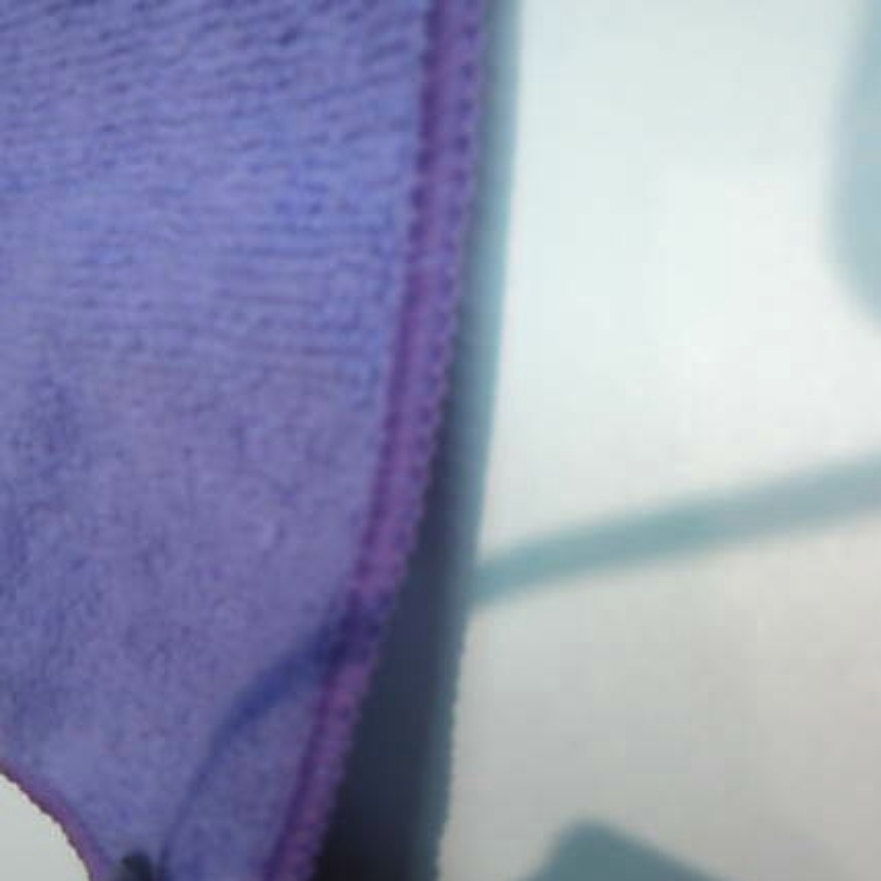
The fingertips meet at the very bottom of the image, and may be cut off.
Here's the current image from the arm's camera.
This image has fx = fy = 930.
> Based on this wrist cam shot, is the cloth at (x=50, y=371) left of where the TCP is now?
yep
